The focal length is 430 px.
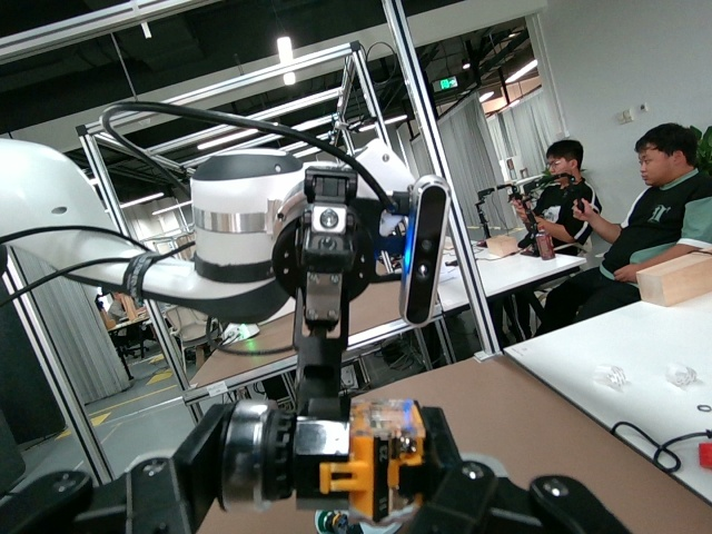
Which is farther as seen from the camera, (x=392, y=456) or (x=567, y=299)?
(x=567, y=299)

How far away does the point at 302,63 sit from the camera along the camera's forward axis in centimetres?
171.7

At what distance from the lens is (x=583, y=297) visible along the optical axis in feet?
6.95

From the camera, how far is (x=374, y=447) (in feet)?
0.43

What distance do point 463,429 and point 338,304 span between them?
0.78 m

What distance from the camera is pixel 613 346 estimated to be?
42.43 inches

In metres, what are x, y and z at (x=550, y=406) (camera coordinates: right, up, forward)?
(0.409, -0.295, 0.915)

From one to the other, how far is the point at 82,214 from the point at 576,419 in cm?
89.4

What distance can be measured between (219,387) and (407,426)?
190.4cm

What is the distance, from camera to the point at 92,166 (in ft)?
5.58

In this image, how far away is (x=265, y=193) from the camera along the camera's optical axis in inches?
12.41

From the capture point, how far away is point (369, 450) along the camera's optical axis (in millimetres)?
130

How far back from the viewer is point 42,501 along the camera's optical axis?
3.87 inches

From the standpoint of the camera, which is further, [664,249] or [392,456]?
[664,249]

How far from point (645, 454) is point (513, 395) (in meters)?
0.32

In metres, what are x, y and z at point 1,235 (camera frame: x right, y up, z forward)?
(-0.326, 0.031, 0.389)
